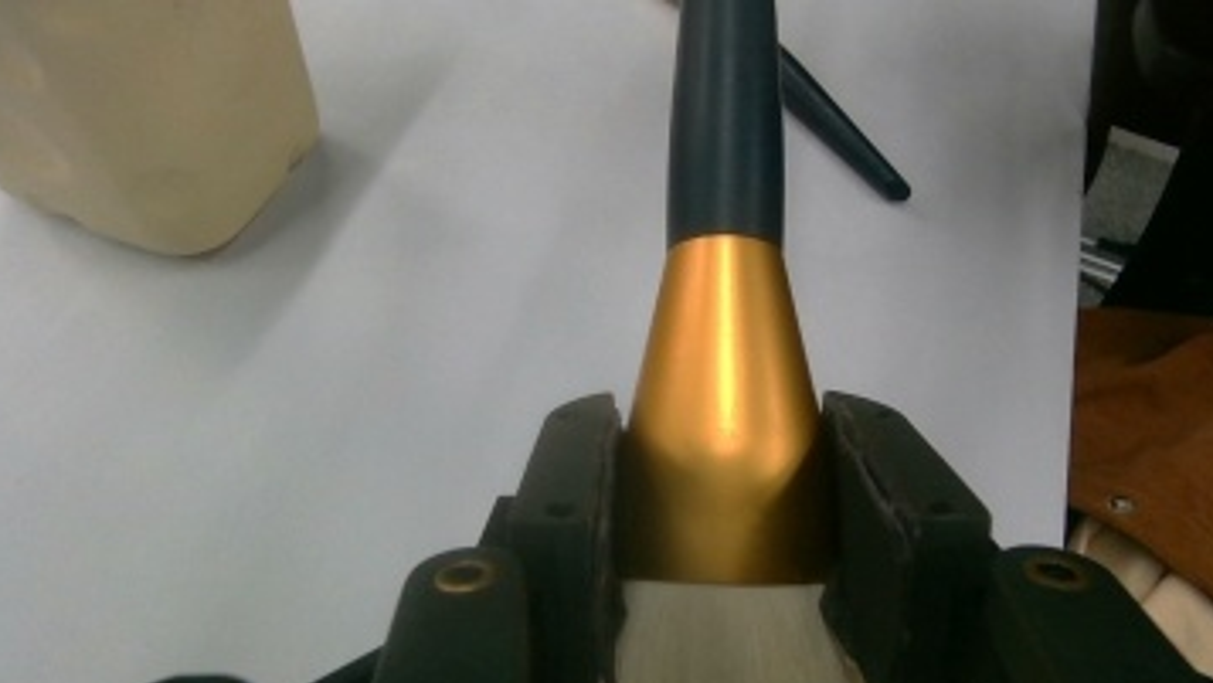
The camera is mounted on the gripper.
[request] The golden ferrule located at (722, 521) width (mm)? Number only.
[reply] 21
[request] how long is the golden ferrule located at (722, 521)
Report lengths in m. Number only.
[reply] 0.040
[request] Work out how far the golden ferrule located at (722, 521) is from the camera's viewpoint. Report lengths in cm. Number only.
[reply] 7.9
